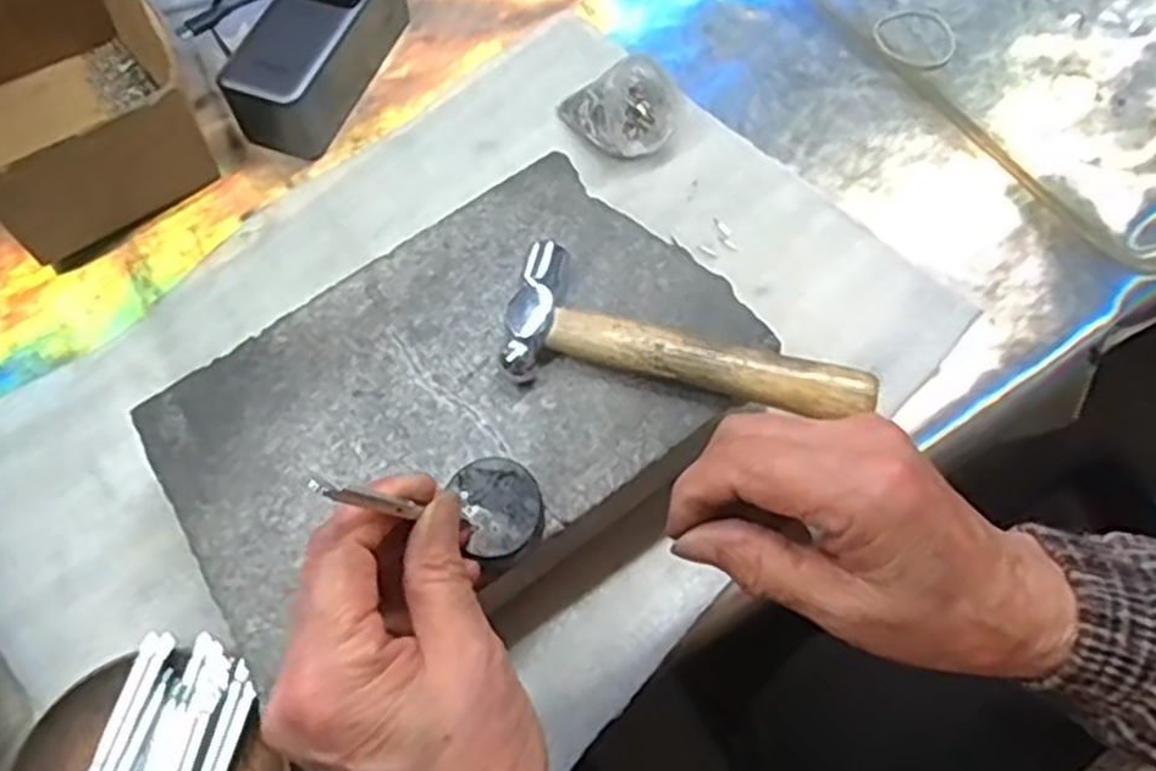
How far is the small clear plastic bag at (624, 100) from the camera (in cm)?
48.6
